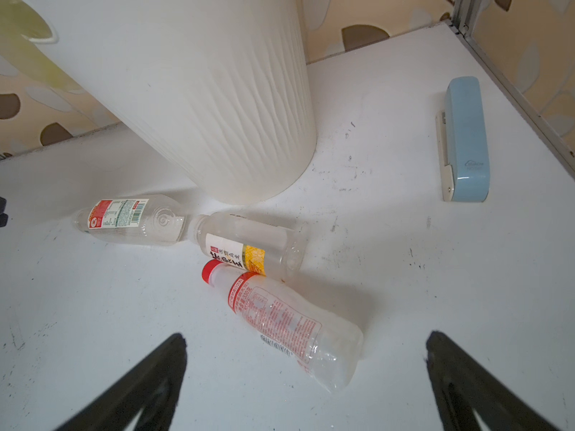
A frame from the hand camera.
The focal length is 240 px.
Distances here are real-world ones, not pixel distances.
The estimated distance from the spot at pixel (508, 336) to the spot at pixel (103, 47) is 0.403 meters.
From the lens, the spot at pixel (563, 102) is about 0.312 meters away.
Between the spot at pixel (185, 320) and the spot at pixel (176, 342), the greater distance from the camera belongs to the spot at pixel (185, 320).
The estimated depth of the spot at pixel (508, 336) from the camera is 0.215 meters.
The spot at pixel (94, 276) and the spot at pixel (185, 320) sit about 0.191 meters from each other.
